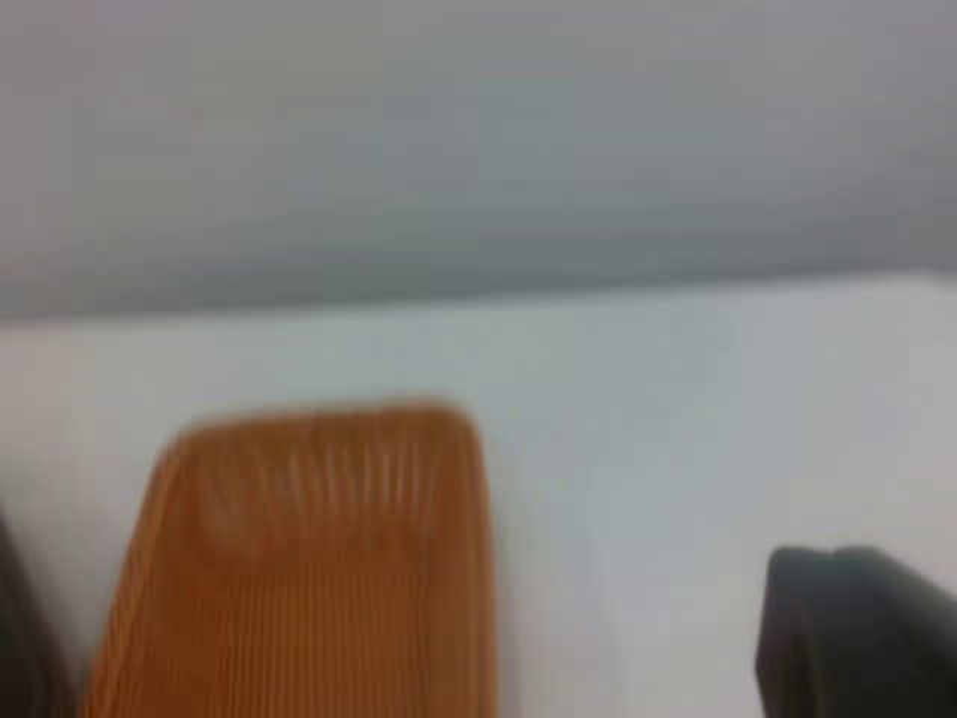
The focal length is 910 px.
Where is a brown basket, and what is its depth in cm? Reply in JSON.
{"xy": [271, 539], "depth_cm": 58.0}
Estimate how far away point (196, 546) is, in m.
0.548
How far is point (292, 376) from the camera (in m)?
0.738
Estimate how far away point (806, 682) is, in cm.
10.7
